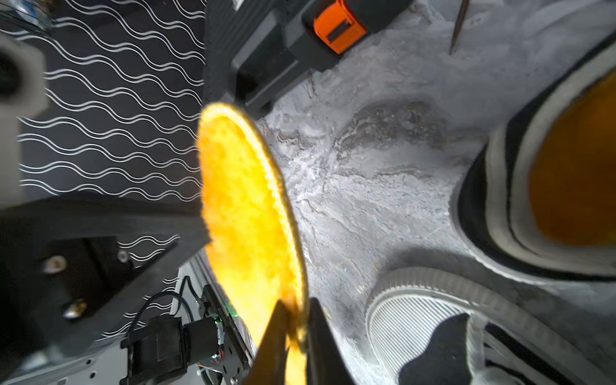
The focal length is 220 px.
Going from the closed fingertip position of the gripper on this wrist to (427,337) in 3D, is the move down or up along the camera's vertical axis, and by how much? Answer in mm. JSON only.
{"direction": "down", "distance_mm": 42}

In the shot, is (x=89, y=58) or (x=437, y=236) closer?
(x=437, y=236)

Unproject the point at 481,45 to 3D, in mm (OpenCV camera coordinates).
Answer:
(143, -104, 167)

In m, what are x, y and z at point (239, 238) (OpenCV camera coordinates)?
(-0.030, 0.024, 0.111)

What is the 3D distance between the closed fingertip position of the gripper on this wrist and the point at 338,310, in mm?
166

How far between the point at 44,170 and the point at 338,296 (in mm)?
601

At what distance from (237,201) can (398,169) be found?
0.534ft

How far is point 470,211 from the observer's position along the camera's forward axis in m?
0.114

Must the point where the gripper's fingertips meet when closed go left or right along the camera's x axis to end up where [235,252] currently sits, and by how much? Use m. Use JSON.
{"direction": "left", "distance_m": 0.035}

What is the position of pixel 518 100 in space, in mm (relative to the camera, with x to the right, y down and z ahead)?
(154, -57, 150)

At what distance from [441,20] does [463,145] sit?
0.354ft

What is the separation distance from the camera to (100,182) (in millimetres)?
484

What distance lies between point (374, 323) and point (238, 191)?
0.499ft

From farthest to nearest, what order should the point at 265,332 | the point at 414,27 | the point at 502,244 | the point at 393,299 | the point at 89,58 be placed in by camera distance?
the point at 89,58, the point at 414,27, the point at 393,299, the point at 502,244, the point at 265,332

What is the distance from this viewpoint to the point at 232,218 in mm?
110

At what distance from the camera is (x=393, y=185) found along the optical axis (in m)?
0.206

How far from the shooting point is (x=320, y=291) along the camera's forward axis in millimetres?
255

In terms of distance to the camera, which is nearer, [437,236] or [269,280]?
[269,280]

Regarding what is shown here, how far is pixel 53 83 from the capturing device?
0.410 metres

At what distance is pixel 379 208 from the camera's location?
0.214 meters

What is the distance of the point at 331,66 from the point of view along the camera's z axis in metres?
0.270

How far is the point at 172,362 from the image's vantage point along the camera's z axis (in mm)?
342

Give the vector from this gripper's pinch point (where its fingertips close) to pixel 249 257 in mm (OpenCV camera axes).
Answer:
(-26, -18, 14)

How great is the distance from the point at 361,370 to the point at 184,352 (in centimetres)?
30.6

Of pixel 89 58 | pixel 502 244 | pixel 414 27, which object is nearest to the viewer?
pixel 502 244

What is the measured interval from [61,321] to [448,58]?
29.6 cm

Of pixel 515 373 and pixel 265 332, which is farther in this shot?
pixel 515 373
